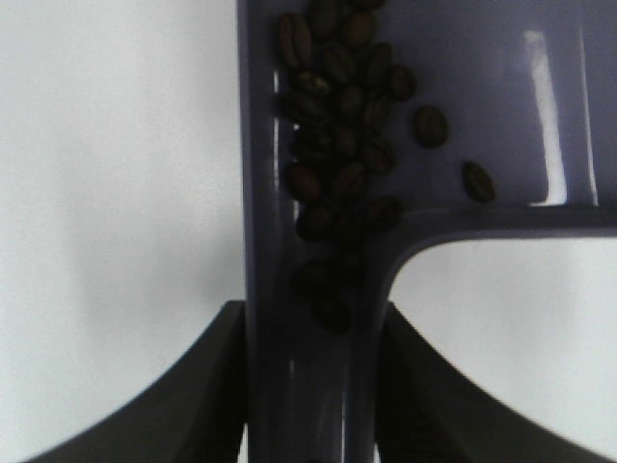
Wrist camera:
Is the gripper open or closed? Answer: The gripper looks closed on the narrow end of the dark, scoop-like object.
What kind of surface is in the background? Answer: A plain, pale surface
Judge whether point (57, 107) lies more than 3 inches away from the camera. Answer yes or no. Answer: Yes
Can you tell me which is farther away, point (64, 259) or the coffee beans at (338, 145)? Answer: Point (64, 259)
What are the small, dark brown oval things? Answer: They look like roasted coffee beans.
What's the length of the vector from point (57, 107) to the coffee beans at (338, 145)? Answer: 4.0 inches
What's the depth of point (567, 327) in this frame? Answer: 7.0 inches
